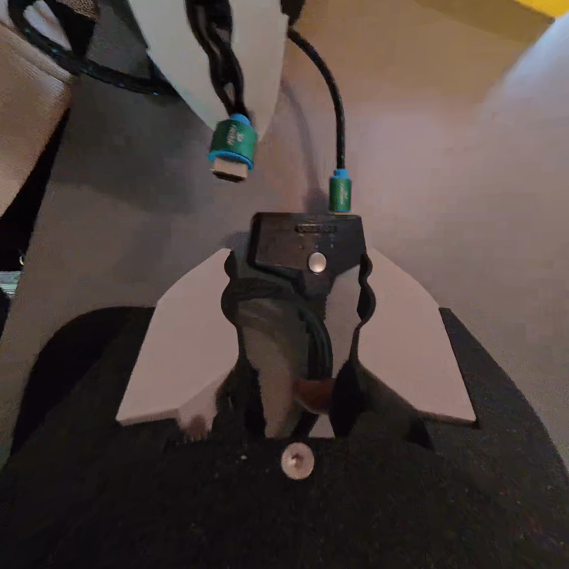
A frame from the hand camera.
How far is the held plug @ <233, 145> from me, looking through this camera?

118mm

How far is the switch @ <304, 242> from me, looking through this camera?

196mm

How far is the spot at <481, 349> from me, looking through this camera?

75mm

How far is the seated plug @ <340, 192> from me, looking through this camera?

206mm

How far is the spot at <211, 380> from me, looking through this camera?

71mm

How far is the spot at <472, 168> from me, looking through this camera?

260mm

